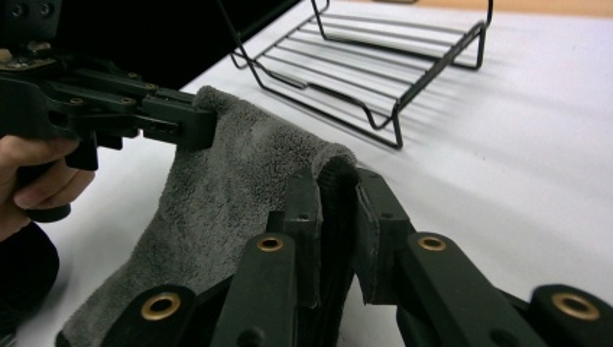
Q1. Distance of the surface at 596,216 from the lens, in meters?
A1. 0.165 meters

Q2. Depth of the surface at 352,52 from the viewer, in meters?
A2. 0.352 meters

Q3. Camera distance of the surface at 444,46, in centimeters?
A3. 30.4 centimeters

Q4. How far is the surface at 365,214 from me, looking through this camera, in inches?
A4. 3.3 inches

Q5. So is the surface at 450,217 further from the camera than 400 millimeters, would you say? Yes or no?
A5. no

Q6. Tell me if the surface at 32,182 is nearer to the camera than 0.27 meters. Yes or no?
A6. yes

